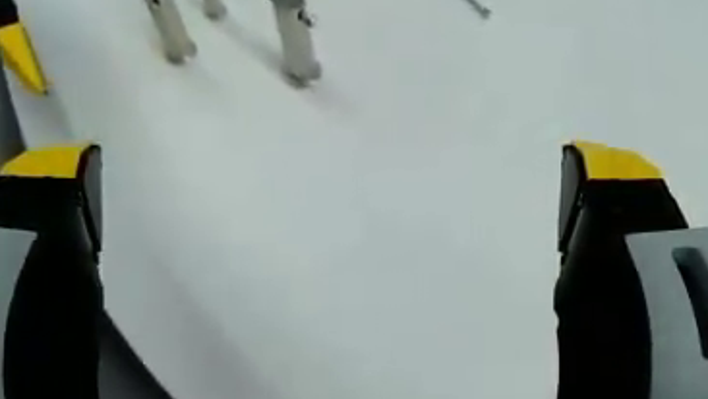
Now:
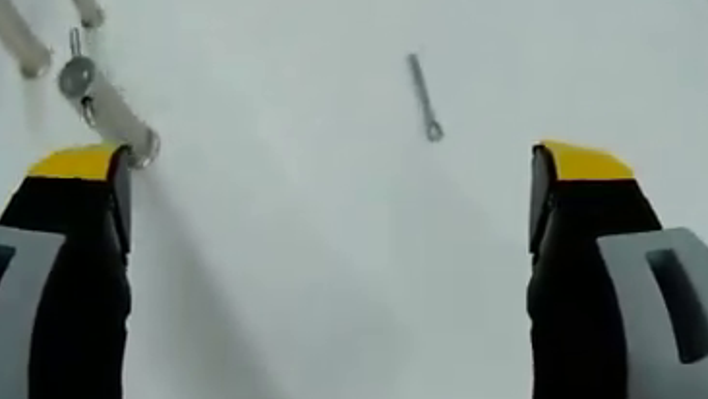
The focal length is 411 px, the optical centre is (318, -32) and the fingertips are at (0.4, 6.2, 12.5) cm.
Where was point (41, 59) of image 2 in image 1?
[186, 47]
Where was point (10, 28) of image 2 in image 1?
[170, 18]
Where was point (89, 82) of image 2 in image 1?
[299, 4]
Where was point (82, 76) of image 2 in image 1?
[290, 3]
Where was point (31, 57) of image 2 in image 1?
[181, 44]
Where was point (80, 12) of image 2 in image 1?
[207, 8]
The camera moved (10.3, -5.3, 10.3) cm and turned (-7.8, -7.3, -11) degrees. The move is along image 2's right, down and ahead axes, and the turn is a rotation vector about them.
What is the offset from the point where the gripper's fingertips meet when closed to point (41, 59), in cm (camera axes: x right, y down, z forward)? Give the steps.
Match in image 1: (186, 47)
Lens distortion: too large to triangulate
Depth ≈ 20.4 cm
Right of the camera ≈ -16.8 cm
Down from the camera ≈ 5.5 cm
From the fingertips = (right, down, depth) - fingertips = (-16.8, 5.5, 20.4) - (0.4, 6.2, 12.5) = (-17.2, -0.7, 7.9) cm
Would closing now pinch that exact spot? no
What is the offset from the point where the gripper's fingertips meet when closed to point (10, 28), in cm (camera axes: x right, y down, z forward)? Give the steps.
Match in image 1: (170, 18)
Lens distortion: too large to triangulate
Depth ≈ 17.9 cm
Right of the camera ≈ -17.0 cm
Down from the camera ≈ 3.3 cm
From the fingertips = (right, down, depth) - fingertips = (-17.0, 3.3, 17.9) - (0.4, 6.2, 12.5) = (-17.4, -2.9, 5.4) cm
Would closing now pinch that exact spot? no
